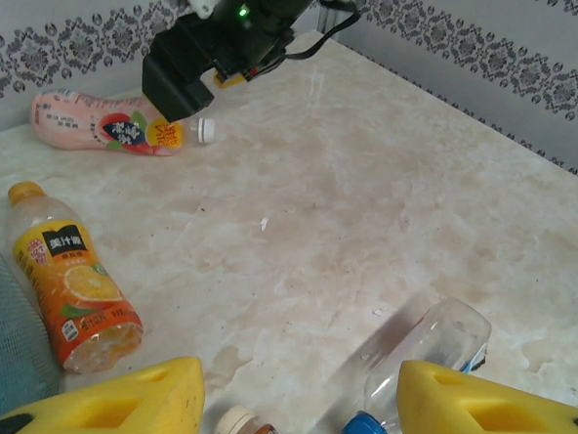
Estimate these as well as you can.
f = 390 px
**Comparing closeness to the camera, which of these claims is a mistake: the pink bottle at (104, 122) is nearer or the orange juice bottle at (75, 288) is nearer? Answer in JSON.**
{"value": "the pink bottle is nearer"}

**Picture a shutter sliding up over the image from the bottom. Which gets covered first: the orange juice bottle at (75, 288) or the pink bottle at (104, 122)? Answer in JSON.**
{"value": "the orange juice bottle"}

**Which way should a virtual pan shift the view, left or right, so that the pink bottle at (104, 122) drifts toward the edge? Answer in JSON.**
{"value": "right"}

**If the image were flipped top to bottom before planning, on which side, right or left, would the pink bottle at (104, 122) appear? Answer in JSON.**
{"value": "left"}

